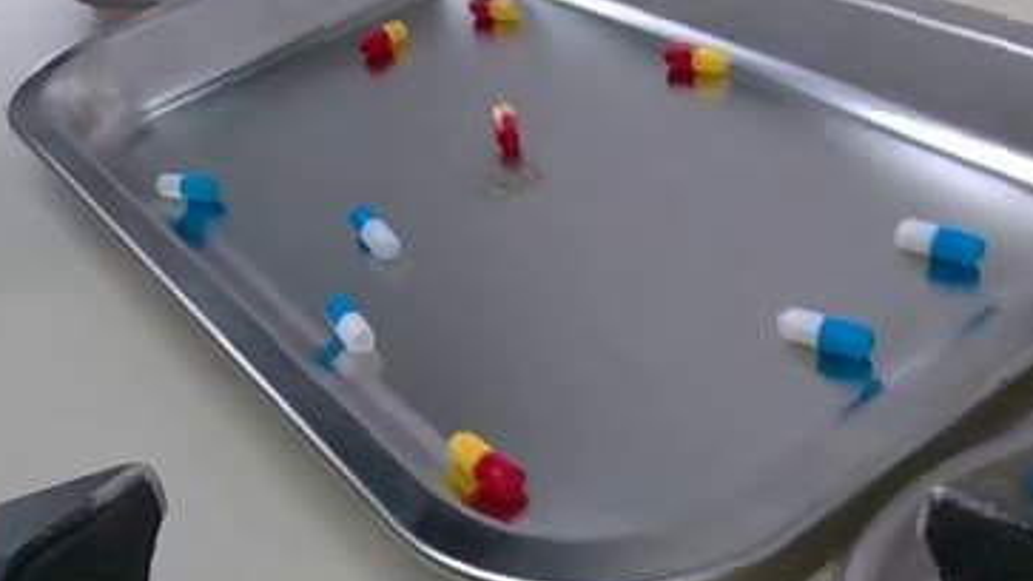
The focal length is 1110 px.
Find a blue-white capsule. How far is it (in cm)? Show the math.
Location: (838, 337)
Endpoints: (777, 321), (873, 348)
Span in the image = √((873 - 777)² + (348 - 321)²) = 100 px
Real span ≈ 2.1 cm
Depth = focal length · real span / span in the image = 1110 · 2.1 / 100 = 23.3 cm
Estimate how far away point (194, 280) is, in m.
0.26
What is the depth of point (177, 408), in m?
0.27
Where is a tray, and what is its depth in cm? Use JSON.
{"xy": [647, 451], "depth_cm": 22.8}
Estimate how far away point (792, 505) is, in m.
0.18
